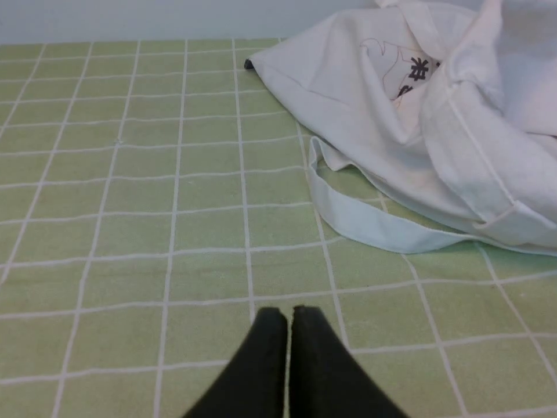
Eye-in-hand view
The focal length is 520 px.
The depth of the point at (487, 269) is 33.5 centimetres.
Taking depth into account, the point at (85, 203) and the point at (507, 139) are 28.4 centimetres apart.
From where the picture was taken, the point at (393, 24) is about 43.9 centimetres away.
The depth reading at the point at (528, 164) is 28.1 centimetres.
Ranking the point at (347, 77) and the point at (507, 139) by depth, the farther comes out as the point at (347, 77).
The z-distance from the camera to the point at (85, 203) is 38.2 centimetres.
